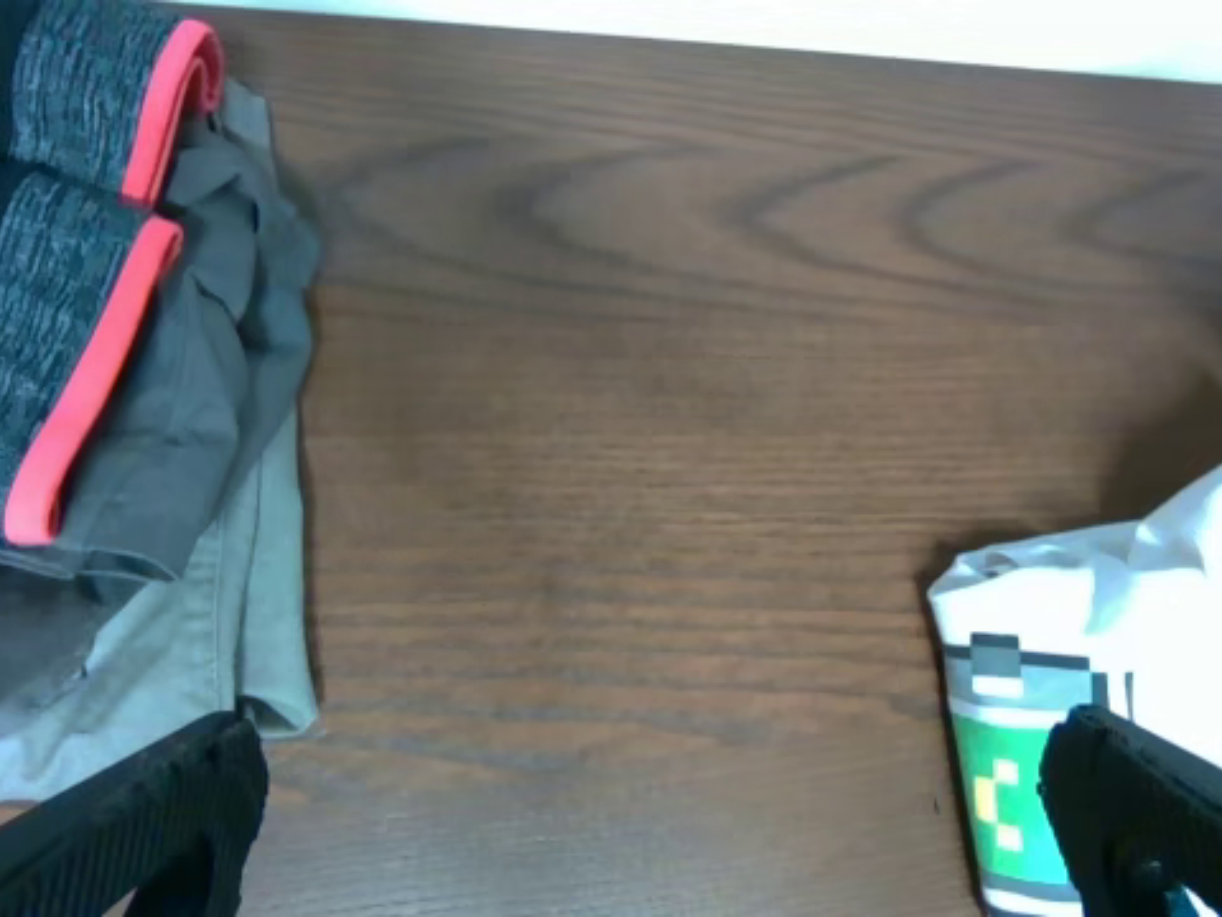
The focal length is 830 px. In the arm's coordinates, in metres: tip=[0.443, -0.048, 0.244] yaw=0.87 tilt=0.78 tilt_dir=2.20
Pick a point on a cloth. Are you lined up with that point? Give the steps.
Cloth: at (1174, 620)
Where the gripper would land, going straight down: (507, 723)
Offset right in the picture ~ 0.265 m
Offset up in the picture ~ 0.042 m
Picture right, in the arm's axes = (cos(yaw), sin(yaw)) = (cos(0.87), sin(0.87)) = (0.645, 0.764)
Picture up, in the arm's axes = (-sin(yaw), cos(yaw)) = (-0.764, 0.645)
Move = offset right * picture right + offset up * picture up = 0.265 * (0.645, 0.764) + 0.042 * (-0.764, 0.645) = (0.139, 0.230) m
New position = tip + move = (0.443, -0.048) + (0.139, 0.230) = (0.582, 0.182) m
Length of the move = sqrt(0.139**2 + 0.230**2) = 0.269 m
Lined up (within 0.02 m)? 0.269 >= 0.02, so no
